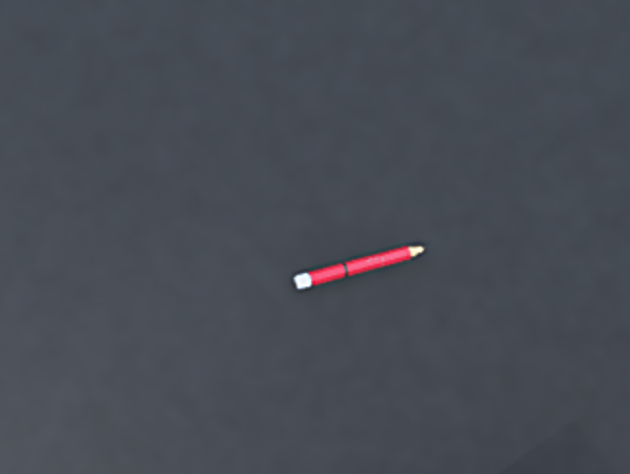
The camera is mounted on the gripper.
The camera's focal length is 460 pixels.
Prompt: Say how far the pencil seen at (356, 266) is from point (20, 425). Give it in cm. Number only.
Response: 20.9

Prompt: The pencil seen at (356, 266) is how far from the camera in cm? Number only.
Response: 27.9

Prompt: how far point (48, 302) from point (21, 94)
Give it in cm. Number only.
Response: 12.9

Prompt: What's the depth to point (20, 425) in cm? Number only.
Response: 23.0

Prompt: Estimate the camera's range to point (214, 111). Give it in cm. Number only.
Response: 29.3

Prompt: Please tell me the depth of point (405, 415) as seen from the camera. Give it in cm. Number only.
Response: 27.1

